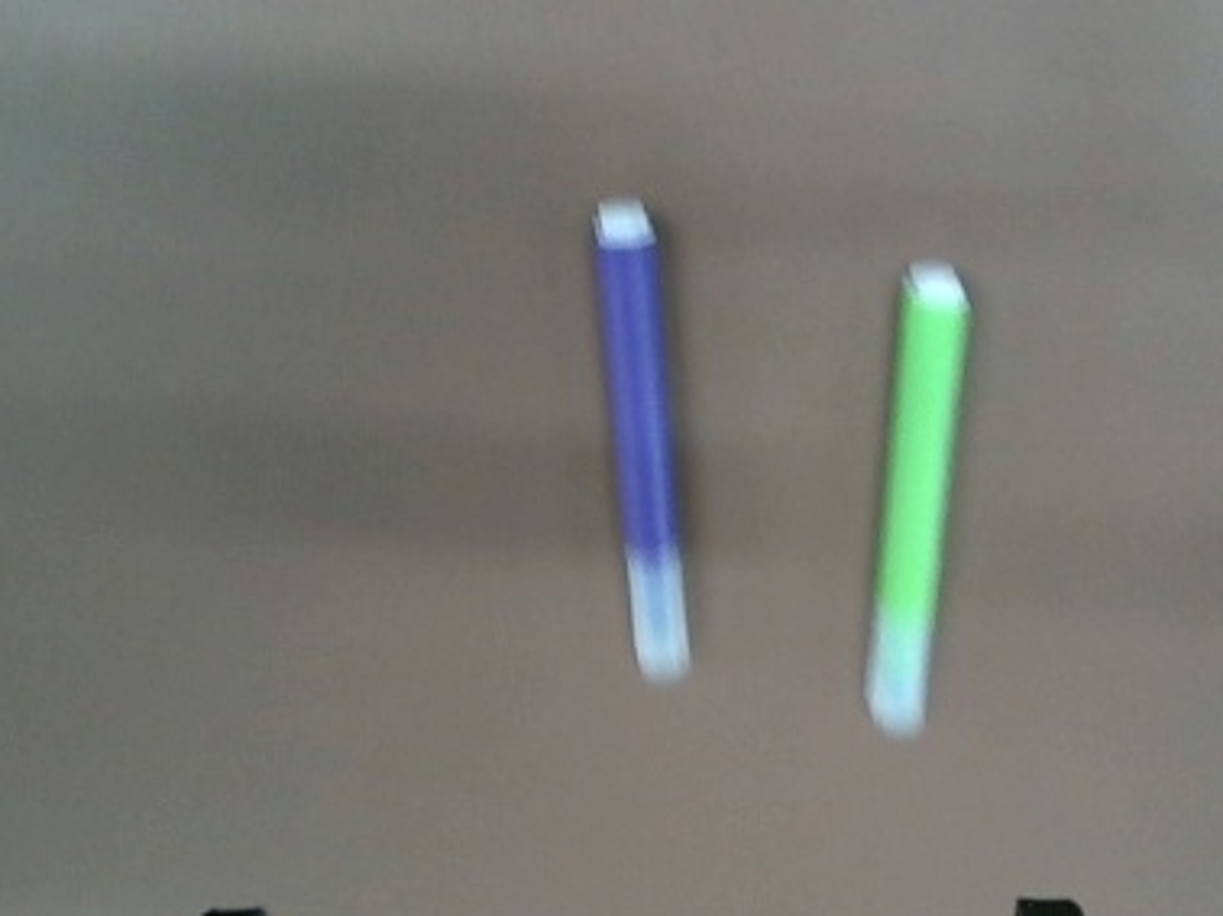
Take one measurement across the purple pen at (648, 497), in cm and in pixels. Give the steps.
Real size ≈ 14.3 cm
Endpoints: (624, 200), (664, 681)
Size in pixels = √((664 − 624)² + (681 − 200)²) = 483 px
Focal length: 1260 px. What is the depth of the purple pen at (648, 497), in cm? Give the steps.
Depth = focal length × real size ÷ size in pixels = 1260 × 14.3 ÷ 483 = 37.3 cm
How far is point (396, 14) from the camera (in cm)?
31.9
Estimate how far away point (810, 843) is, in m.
0.40
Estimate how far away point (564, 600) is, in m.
0.37
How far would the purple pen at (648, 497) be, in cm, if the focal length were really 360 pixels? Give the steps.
Depth = focal length × real size ÷ size in pixels = 360 × 14.3 ÷ 483 = 10.7 cm
